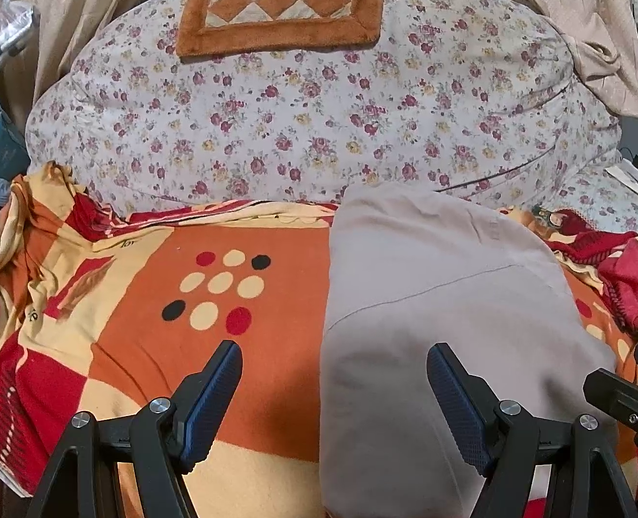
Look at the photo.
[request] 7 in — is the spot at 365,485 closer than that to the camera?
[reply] Yes.
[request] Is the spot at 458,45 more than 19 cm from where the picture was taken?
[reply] Yes.
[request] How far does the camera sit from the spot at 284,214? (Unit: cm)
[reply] 49.6 cm.
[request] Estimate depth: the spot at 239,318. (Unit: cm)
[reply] 28.7 cm.
